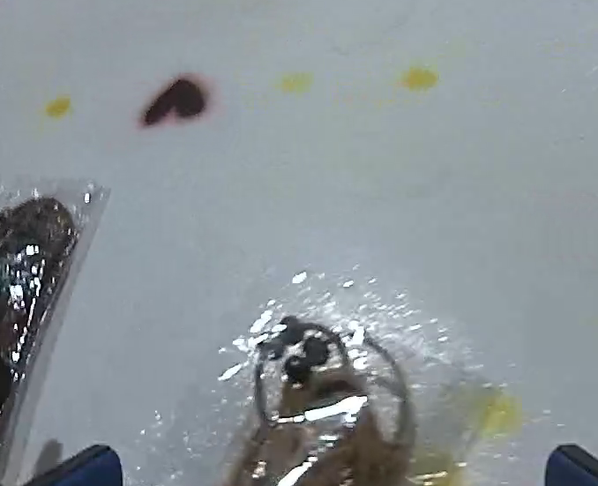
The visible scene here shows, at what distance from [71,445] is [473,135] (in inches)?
7.04

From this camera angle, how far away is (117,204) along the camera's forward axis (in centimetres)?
25.0

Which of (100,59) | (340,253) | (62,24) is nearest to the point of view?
(340,253)

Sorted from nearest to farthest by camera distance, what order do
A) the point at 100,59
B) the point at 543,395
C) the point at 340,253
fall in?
the point at 543,395, the point at 340,253, the point at 100,59

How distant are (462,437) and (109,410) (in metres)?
0.112

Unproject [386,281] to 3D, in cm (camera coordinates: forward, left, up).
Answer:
(21.0, -2.8, -1.2)

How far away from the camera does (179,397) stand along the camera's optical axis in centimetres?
20.2

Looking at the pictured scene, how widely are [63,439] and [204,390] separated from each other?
0.052 meters

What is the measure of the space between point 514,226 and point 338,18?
13.3 centimetres

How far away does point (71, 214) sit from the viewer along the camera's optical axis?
0.826 ft

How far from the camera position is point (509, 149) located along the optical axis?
0.230 meters

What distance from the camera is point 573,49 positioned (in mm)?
252

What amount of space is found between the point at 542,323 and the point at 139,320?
13.3cm

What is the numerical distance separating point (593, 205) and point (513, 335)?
0.191 feet

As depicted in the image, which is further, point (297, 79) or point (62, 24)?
point (62, 24)

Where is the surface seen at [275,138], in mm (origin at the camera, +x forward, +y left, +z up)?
(253, 9, 41)

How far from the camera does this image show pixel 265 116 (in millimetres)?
260

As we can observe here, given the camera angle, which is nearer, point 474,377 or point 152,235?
point 474,377

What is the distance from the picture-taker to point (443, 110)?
245mm

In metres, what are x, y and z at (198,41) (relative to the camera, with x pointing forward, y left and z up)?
(0.295, 0.047, 0.094)

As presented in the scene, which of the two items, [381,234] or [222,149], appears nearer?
[381,234]

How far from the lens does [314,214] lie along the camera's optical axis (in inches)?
9.03

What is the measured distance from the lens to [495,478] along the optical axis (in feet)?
0.557
